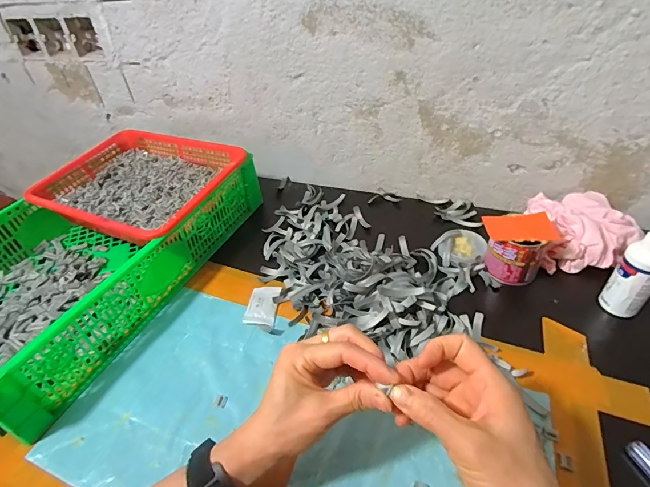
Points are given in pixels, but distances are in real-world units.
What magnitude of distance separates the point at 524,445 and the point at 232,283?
40.0cm

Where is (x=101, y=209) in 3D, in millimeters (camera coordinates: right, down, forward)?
(-371, -56, 614)

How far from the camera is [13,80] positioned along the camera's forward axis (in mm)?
849

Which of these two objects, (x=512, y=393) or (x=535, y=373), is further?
(x=535, y=373)

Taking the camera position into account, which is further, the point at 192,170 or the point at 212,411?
the point at 192,170

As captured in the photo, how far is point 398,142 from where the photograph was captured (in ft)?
2.05

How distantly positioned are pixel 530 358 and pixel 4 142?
4.420ft

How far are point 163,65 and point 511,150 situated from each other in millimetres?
615

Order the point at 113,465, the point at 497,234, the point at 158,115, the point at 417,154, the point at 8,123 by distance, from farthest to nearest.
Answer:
the point at 8,123 > the point at 158,115 > the point at 417,154 > the point at 497,234 > the point at 113,465

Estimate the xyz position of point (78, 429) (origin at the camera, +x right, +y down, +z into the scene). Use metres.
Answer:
(-0.263, 0.197, 0.401)

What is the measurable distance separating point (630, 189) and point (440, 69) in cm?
31.6

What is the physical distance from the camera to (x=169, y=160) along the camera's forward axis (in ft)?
2.20

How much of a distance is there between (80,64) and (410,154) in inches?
27.33

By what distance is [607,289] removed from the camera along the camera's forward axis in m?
0.47

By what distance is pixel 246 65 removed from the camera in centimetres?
63.2

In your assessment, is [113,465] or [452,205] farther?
[452,205]

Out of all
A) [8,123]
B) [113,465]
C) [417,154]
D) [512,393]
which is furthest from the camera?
[8,123]

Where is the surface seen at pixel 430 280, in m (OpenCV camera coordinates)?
(0.140, 0.048, 0.519)

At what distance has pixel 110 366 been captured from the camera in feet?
1.50

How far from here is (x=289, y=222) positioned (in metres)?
0.64

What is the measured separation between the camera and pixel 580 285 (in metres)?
0.51

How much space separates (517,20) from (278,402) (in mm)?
507

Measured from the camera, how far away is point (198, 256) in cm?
57.8
